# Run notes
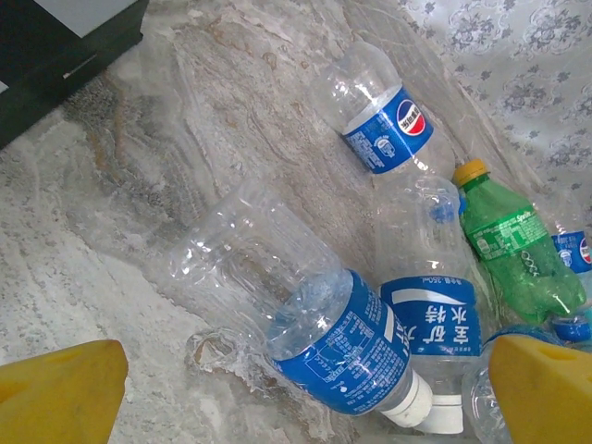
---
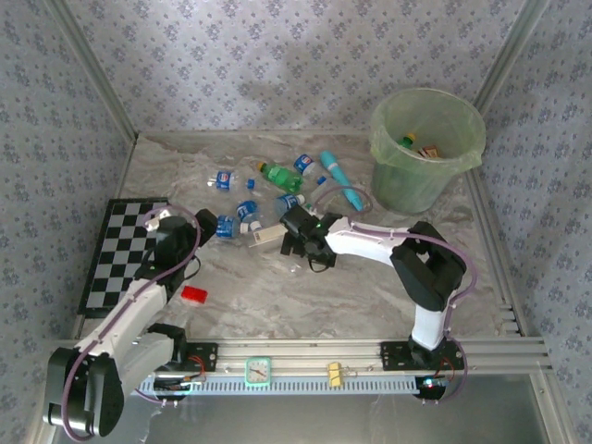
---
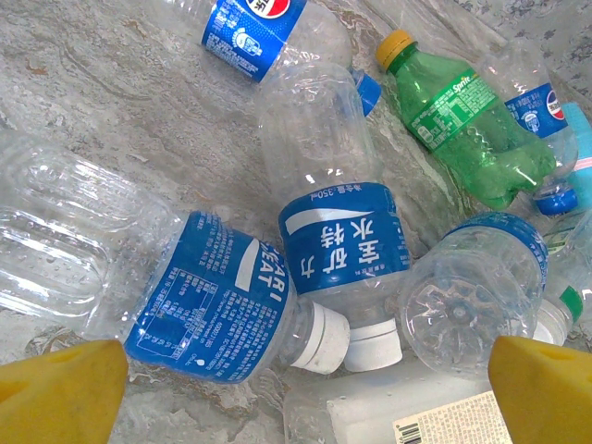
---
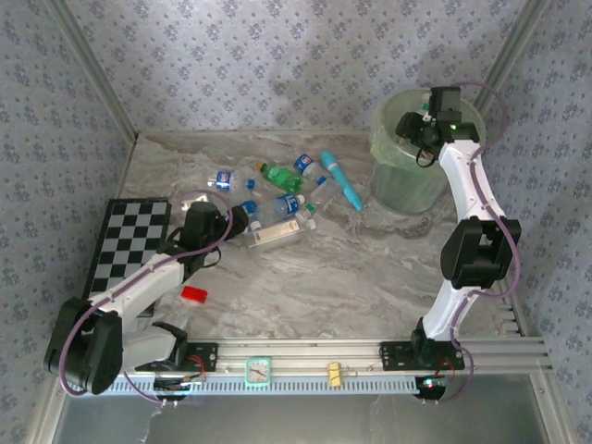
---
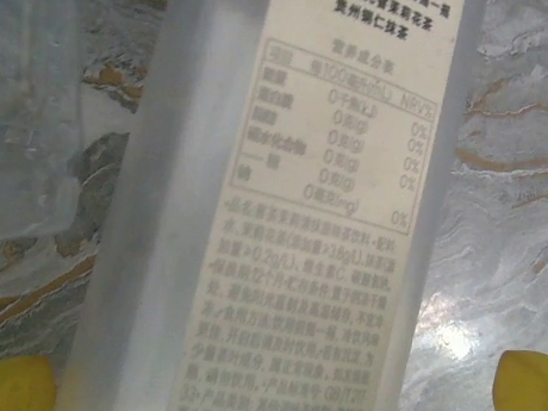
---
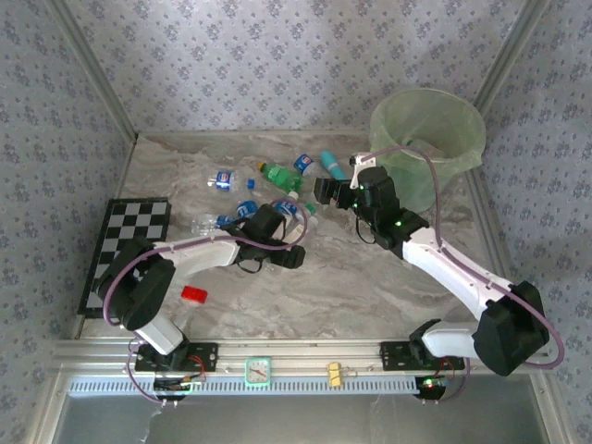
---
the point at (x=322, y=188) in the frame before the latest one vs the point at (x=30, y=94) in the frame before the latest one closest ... point at (x=322, y=188) in the frame before the latest one
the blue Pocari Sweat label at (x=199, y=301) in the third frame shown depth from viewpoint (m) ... 0.129
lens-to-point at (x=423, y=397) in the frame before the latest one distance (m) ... 0.139
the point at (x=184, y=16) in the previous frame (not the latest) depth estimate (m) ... 0.066
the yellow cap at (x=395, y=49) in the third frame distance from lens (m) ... 0.280
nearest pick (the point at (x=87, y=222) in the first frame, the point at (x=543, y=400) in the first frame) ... point at (x=543, y=400) in the first frame
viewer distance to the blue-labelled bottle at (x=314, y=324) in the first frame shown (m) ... 0.165
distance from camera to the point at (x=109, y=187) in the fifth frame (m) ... 0.117
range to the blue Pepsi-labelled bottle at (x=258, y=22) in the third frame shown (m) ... 0.198
